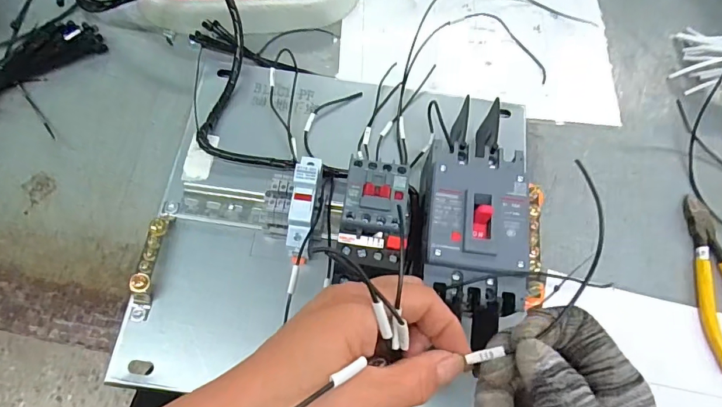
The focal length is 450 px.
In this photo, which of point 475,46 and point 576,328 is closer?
point 576,328

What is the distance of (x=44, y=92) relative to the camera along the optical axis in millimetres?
436

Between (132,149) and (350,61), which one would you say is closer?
(132,149)

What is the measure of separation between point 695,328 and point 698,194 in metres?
0.13

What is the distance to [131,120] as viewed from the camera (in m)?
0.44

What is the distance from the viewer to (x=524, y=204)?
1.120 ft

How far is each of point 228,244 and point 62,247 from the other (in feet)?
0.48

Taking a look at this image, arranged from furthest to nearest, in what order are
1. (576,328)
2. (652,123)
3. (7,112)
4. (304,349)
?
(652,123) > (7,112) > (576,328) > (304,349)

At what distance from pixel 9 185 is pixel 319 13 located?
340 mm

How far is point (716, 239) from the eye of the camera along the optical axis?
424 millimetres

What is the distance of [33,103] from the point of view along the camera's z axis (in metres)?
0.43

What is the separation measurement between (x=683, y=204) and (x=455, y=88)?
0.25m

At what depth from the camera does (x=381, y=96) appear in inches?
17.50

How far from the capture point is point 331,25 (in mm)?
498

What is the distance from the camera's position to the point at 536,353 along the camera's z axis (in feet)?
0.71

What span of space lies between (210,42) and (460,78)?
10.39 inches

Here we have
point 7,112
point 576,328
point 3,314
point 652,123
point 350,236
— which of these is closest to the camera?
point 576,328

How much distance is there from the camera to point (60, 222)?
38.9 centimetres

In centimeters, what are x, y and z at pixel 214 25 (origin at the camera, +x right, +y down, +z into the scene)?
(-14.9, -18.1, 45.6)

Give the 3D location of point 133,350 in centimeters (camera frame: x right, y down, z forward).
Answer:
(-17.9, 11.5, 34.2)

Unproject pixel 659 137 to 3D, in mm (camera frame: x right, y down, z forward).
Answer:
(306, -67, 469)

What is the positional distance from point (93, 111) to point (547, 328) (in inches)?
17.47

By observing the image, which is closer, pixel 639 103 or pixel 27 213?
pixel 27 213
